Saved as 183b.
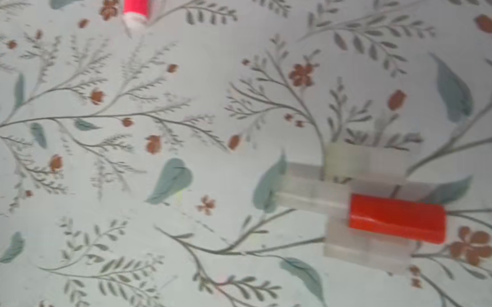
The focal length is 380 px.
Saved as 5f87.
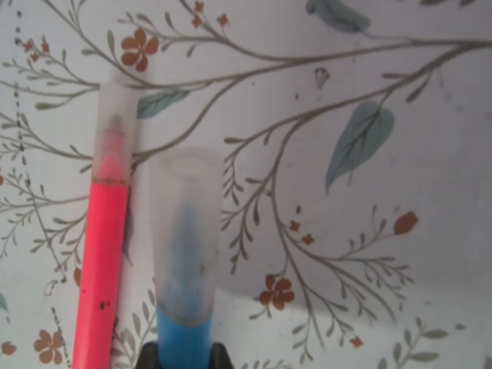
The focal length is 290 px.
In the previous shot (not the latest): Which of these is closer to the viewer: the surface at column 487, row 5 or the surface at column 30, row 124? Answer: the surface at column 487, row 5
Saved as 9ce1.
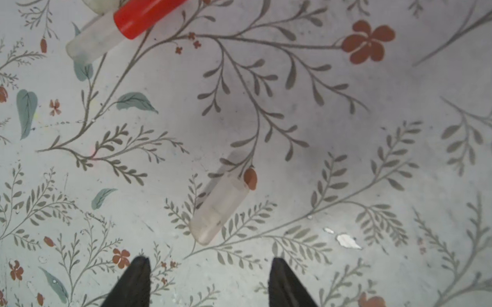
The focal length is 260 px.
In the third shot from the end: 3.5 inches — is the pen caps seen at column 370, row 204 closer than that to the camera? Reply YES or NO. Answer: NO
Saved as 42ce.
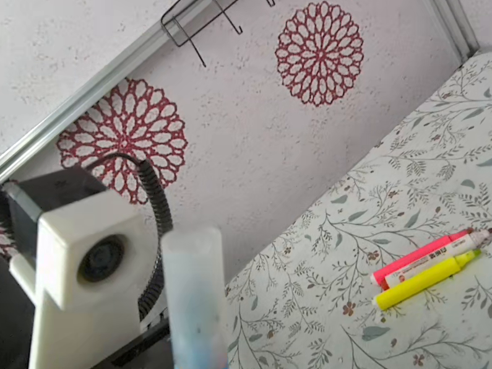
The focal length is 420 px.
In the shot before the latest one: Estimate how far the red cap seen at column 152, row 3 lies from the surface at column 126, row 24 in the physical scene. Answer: about 0.7 inches
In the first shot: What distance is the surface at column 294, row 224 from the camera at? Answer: about 8.3 inches
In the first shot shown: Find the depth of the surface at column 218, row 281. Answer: about 8.6 inches
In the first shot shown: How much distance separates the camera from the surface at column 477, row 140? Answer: about 7.7 inches
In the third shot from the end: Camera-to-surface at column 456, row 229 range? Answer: about 4.6 inches
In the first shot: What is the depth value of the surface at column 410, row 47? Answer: about 8.1 inches
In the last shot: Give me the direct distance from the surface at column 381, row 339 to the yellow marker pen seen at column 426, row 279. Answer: about 3.0 inches
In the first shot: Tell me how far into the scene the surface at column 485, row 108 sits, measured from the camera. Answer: about 7.8 inches
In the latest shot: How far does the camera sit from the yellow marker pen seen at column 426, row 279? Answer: about 17.5 inches
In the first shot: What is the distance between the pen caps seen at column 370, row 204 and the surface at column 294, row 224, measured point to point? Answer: about 1.5 inches
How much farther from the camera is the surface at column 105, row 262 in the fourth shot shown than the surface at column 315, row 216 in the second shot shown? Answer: 1.4 inches
